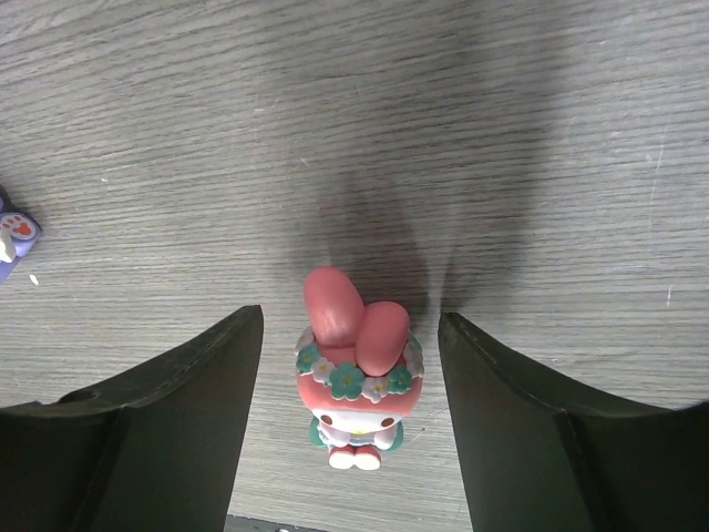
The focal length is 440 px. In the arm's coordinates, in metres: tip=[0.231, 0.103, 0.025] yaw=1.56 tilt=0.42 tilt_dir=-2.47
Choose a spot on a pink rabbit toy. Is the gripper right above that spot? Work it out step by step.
Pink rabbit toy: pixel (357, 382)
Where the gripper would land: (348, 317)
Error right in the image ≈ 0.010 m
Error up in the image ≈ -0.003 m
Image right, in the arm's axes = (cos(yaw), sin(yaw)) = (cos(1.56), sin(1.56)) = (0.011, 1.000)
Image up, in the arm's axes = (-sin(yaw), cos(yaw)) = (-1.000, 0.011)
Move = error right × image right + error up × image up = 0.010 × (0.011, 1.000) + (-0.003) × (-1.000, 0.011) = (0.003, 0.010) m
New position = tip + move = (0.231, 0.103) + (0.003, 0.010) = (0.234, 0.113) m
Distance to move = √(0.003² + 0.010²) = 0.010 m
Lined up (within 0.02 m)? 0.010 < 0.02, so yes
